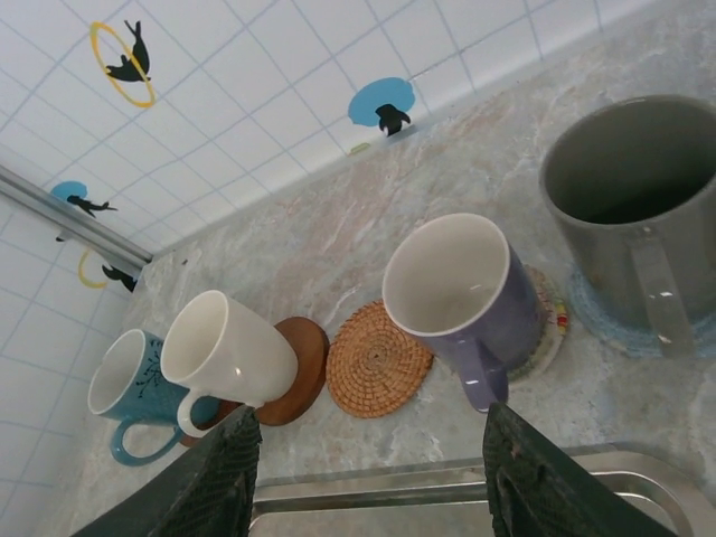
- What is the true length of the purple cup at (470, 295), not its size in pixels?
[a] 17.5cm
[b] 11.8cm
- [b] 11.8cm
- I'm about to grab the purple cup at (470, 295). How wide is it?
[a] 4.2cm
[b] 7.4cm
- [b] 7.4cm
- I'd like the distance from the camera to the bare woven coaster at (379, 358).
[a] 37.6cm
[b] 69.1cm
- [a] 37.6cm
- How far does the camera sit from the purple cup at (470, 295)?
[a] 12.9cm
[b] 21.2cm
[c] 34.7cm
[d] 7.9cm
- [c] 34.7cm
